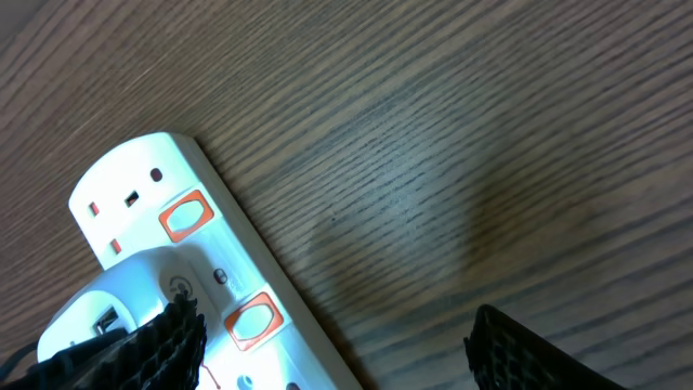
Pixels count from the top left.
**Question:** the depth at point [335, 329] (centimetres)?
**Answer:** 15.8 centimetres

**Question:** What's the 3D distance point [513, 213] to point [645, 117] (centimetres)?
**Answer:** 5.6 centimetres

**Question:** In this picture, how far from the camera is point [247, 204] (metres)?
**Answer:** 0.170 metres

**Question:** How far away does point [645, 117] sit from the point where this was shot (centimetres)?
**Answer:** 12.5 centimetres

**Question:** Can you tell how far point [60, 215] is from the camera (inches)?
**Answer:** 8.1 inches

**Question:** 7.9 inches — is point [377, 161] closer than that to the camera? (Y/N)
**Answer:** Y

